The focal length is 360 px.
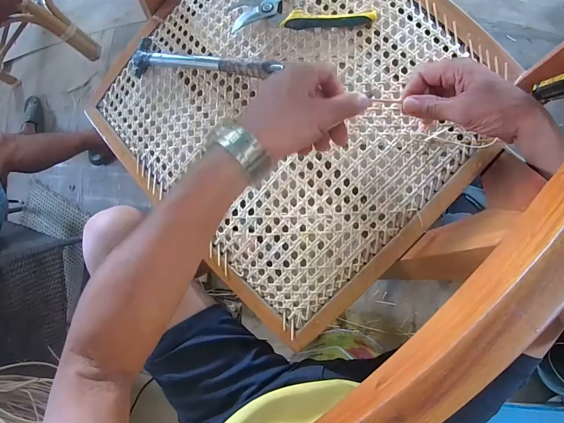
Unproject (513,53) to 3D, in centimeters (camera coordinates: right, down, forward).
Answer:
(60.6, -43.3, 75.2)

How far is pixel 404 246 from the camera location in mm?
410

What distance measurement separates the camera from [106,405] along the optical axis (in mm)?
219

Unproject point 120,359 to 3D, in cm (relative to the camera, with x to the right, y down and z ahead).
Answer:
(-13.5, 11.8, 25.6)

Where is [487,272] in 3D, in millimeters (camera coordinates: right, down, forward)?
(128, 38, 198)

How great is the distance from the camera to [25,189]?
1.112 m

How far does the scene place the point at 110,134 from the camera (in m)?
0.499

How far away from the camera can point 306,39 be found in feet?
1.393

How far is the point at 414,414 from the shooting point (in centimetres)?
16.5

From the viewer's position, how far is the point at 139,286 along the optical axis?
10.40 inches

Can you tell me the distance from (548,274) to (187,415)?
48.4cm

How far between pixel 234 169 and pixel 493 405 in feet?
1.398

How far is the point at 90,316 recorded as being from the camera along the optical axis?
244mm

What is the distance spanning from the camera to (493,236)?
0.222 meters
